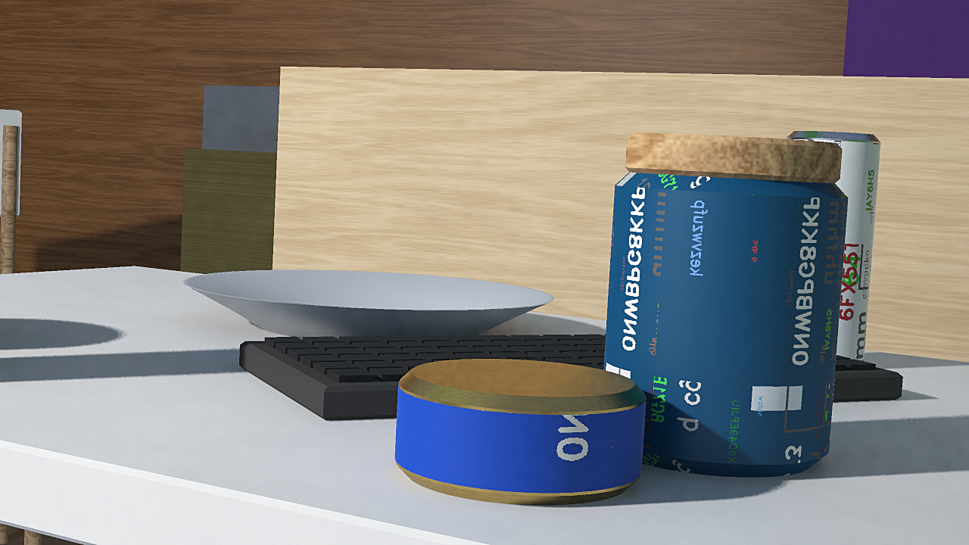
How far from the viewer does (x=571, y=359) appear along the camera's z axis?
2.079 feet

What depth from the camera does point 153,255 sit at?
11.461 ft

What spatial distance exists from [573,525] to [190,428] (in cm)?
17.9

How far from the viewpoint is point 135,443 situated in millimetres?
486

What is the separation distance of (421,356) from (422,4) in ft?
8.825

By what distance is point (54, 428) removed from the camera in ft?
1.659

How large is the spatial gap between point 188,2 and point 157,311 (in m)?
2.701

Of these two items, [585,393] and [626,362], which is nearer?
[585,393]

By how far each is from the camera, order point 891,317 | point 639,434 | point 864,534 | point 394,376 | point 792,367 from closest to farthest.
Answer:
point 864,534 → point 639,434 → point 792,367 → point 394,376 → point 891,317

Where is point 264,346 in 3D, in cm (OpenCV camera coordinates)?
(-10.5, 3.5, 64.5)

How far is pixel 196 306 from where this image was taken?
0.900 metres

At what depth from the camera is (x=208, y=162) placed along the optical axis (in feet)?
10.171

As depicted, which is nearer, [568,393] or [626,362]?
[568,393]

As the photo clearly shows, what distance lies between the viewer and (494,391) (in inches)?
16.99

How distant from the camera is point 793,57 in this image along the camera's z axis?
116.87 inches

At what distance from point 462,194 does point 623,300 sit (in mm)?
747

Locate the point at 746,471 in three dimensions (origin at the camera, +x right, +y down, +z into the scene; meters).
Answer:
(0.094, 0.071, 0.482)
